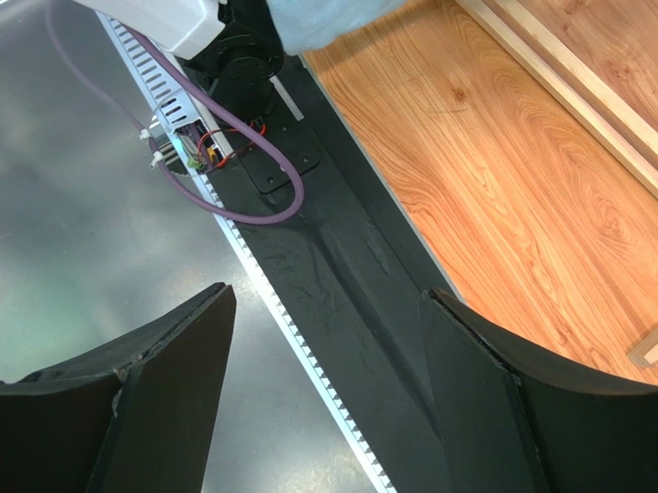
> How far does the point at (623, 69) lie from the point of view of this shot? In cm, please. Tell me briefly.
Roughly 45.9 centimeters from the viewpoint.
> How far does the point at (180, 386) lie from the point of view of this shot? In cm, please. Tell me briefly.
Roughly 9.7 centimeters from the viewpoint.
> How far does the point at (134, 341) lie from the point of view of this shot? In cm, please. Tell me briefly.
Roughly 9.4 centimeters from the viewpoint.
